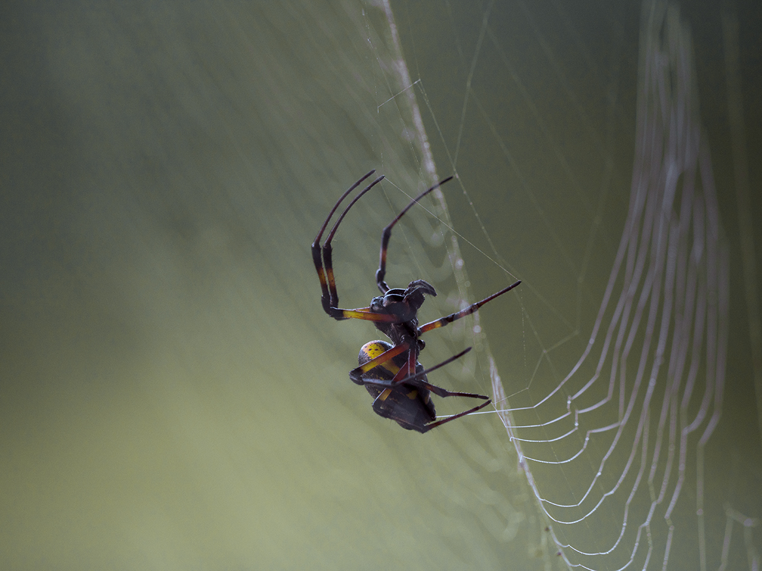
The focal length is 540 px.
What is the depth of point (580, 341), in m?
0.07
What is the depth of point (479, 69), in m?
0.07
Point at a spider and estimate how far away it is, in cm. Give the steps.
Pixel: (398, 325)
Endpoints: (346, 191), (428, 429)
Span in pixels = sqrt((428 - 346)^2 + (429 - 191)^2) = 252 px
Actual span: about 2.9 cm
Depth = focal length * actual span / span in pixels = 540 * 2.9 / 252 = 6.2 cm
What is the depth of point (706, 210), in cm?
4.7
